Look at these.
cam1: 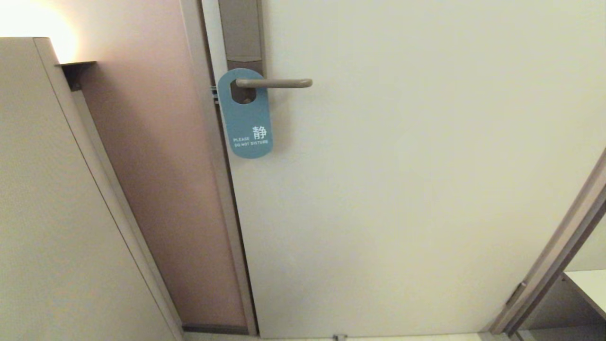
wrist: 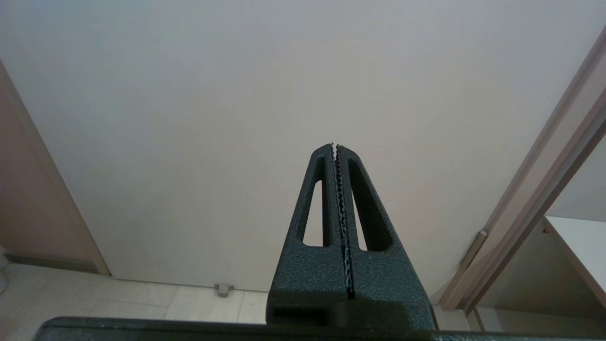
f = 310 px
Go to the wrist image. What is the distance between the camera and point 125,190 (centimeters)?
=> Measured from the camera, point 125,190 is 63.5 cm away.
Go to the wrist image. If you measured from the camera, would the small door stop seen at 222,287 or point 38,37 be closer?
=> Between point 38,37 and the small door stop seen at 222,287, the nearer to the camera turns out to be point 38,37.
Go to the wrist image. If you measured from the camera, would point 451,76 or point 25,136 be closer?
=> Depth-wise, of point 451,76 and point 25,136, the nearer is point 451,76.
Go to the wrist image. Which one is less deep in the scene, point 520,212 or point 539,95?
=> Checking point 520,212 against point 539,95, the one with less depth is point 539,95.
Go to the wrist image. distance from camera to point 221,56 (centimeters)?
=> Point 221,56 has a depth from the camera of 45.8 cm.
